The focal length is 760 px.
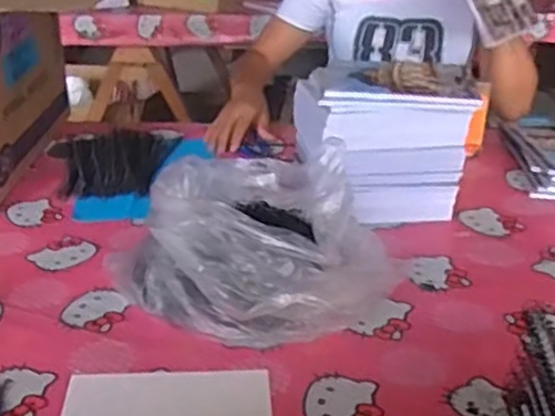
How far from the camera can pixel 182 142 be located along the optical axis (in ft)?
4.344

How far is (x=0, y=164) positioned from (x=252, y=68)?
0.534 metres

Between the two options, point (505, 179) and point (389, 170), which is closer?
point (389, 170)

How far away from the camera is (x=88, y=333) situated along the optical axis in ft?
2.717

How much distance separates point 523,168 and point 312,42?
1.849 ft

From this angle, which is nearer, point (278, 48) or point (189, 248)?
point (189, 248)

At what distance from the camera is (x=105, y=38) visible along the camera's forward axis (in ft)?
7.953

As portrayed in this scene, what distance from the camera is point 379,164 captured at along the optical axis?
3.294ft

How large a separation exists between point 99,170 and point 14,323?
375mm

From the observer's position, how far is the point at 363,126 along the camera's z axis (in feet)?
3.203

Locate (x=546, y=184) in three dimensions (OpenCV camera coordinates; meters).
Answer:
(0.406, -0.036, 1.164)

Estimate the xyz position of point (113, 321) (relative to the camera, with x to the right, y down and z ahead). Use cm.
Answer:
(-18.5, 12.8, 84.8)

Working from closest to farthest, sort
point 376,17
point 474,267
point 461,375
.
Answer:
1. point 461,375
2. point 474,267
3. point 376,17

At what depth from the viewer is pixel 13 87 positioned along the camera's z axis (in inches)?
45.53

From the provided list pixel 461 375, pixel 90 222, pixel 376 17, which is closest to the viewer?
pixel 461 375

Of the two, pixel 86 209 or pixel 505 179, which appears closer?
pixel 86 209

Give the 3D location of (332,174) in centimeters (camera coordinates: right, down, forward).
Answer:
(6.0, -3.7, 82.5)

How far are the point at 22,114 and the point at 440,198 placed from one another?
658 mm

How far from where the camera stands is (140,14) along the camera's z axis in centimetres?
238.6

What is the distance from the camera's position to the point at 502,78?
1440 millimetres

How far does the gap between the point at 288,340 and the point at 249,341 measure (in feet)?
0.140

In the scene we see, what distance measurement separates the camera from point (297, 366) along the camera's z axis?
0.779 metres

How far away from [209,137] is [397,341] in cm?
61.5
